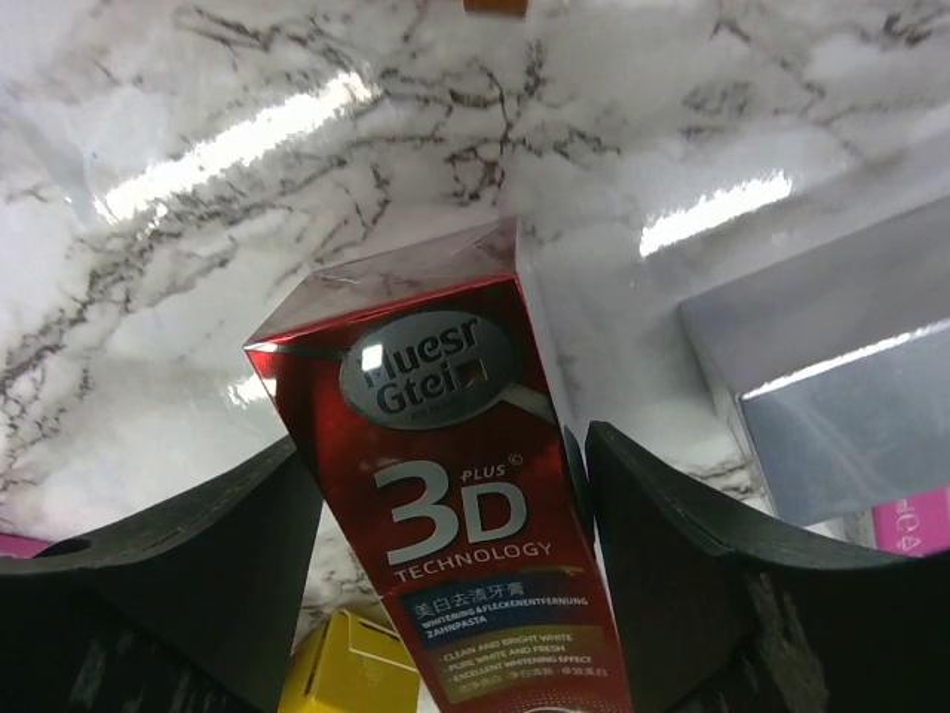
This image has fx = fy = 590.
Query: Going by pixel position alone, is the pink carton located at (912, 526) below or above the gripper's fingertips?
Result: below
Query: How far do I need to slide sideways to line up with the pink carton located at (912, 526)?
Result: right by 10.3 cm
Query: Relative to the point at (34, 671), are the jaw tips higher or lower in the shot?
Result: higher
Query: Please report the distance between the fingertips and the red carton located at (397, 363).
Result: 4.8 cm
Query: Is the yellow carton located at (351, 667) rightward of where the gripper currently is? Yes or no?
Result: no
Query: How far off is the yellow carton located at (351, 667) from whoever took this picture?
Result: 18.6 cm
